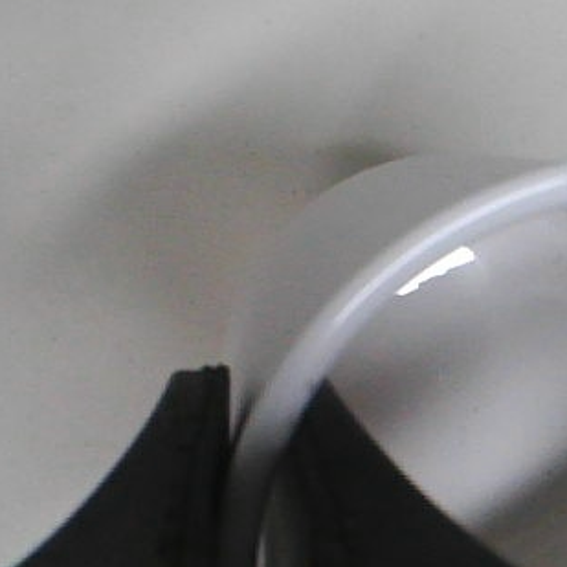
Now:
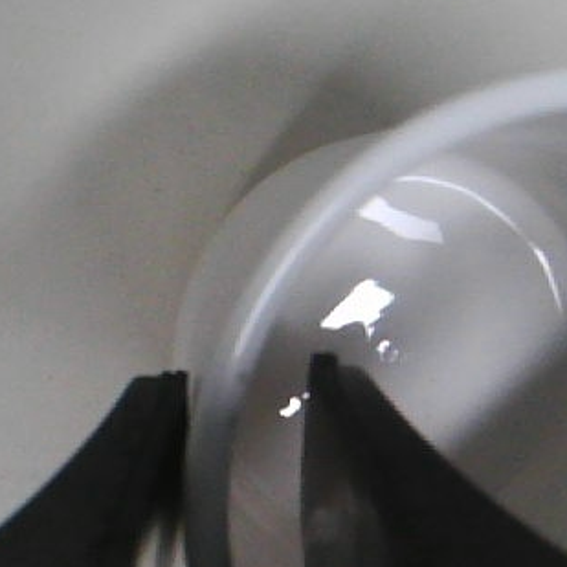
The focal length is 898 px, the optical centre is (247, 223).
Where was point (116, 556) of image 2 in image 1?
on the gripper
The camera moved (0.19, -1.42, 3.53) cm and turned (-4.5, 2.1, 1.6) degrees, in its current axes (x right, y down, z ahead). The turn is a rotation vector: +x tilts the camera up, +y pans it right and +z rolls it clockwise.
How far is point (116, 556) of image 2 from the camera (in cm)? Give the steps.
In image 1: it moves with the camera, so can't triangulate
Depth by eye ≈ 7.5 cm
